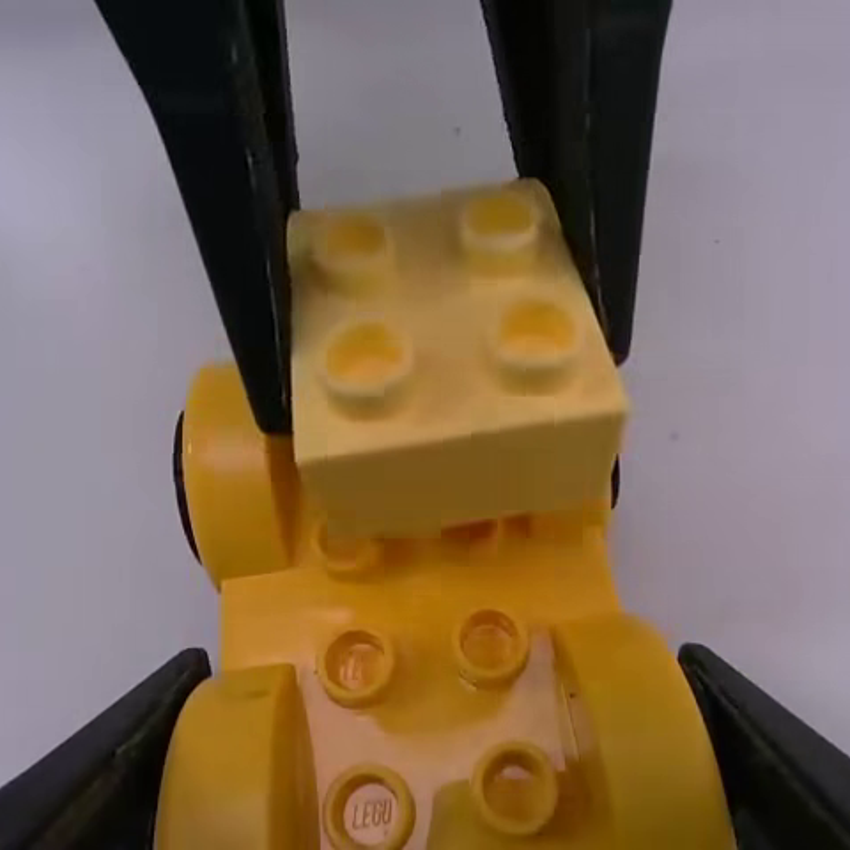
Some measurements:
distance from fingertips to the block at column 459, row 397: 2 inches
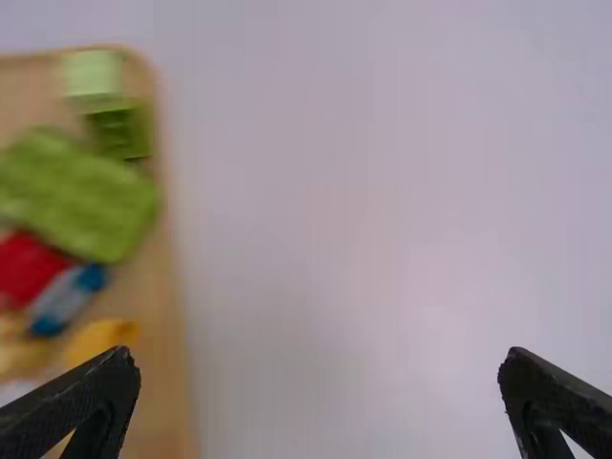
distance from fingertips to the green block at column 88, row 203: 7 inches
